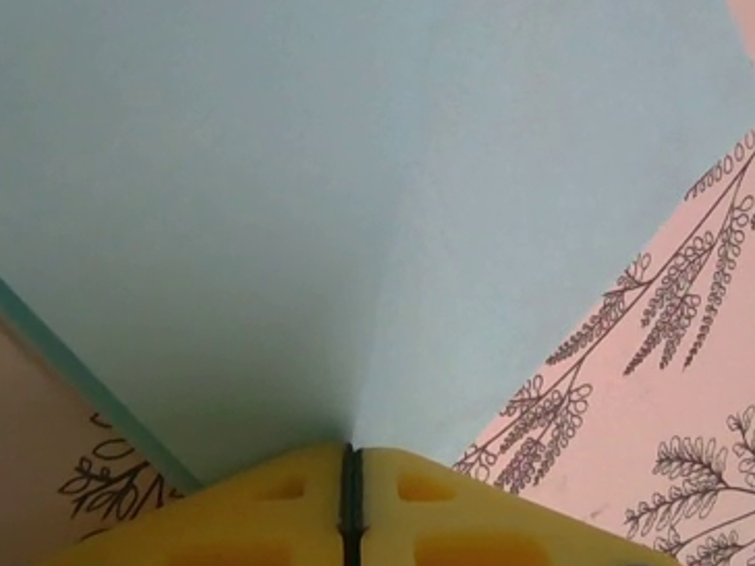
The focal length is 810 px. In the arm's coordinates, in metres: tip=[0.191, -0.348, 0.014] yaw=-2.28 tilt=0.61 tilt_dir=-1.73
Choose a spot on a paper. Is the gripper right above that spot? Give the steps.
Paper: at (247, 21)
Going straight down, the gripper lands at: (343, 480)
Gap right in the picture ~ -0.012 m
Gap up in the picture ~ 0.053 m
Picture right, in the arm's axes = (cos(yaw), sin(yaw)) = (cos(-2.28), sin(-2.28)) = (-0.651, -0.759)
Picture up, in the arm's axes = (-sin(yaw), cos(yaw)) = (0.759, -0.651)
Move = gap right * picture right + gap up * picture up = -0.012 * (-0.651, -0.759) + 0.053 * (0.759, -0.651) = (0.048, -0.025) m
New position = tip + move = (0.191, -0.348) + (0.048, -0.025) = (0.239, -0.373) m
Distance to move = sqrt(0.048**2 + (-0.025)**2) = 0.054 m
Lined up (within 0.02 m)? 0.054 >= 0.02, so no
